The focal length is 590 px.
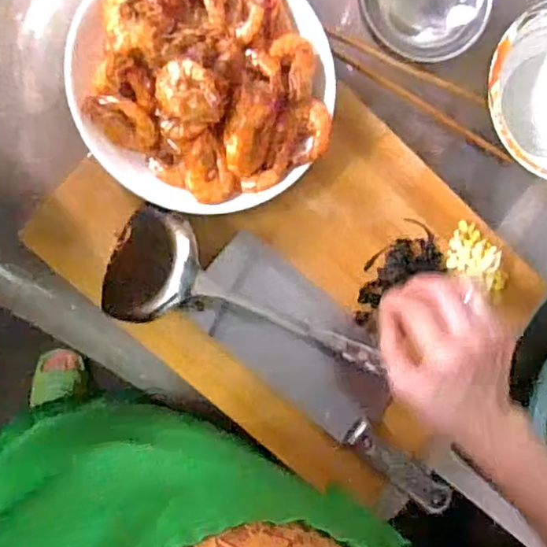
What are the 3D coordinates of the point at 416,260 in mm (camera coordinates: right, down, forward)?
(127, -10, 516)

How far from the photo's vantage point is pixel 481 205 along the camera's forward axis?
56.7cm

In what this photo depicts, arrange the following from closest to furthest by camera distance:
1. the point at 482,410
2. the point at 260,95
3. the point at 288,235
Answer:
the point at 482,410 < the point at 260,95 < the point at 288,235

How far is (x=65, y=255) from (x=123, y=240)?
1.93 inches

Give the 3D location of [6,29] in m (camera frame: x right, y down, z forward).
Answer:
(-0.216, -0.196, 0.514)

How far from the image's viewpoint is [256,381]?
505mm

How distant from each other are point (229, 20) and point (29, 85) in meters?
0.177

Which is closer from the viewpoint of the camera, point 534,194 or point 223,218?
point 223,218

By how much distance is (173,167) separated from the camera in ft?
1.607

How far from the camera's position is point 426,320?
1.316 ft

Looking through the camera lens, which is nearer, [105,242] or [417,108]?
[105,242]

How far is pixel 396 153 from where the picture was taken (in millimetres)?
529

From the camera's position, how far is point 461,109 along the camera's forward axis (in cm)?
59.6

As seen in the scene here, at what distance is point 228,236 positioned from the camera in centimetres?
50.4

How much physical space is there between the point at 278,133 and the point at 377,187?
103 mm

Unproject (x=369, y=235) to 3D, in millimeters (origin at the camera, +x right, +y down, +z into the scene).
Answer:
(86, -32, 523)

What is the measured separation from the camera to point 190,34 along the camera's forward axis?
467 mm

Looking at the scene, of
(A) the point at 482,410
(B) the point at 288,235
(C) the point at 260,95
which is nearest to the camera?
(A) the point at 482,410

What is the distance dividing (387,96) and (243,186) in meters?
0.174

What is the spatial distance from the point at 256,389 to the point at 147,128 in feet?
0.752

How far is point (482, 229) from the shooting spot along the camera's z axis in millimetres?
529

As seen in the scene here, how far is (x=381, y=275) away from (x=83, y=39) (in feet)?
0.981
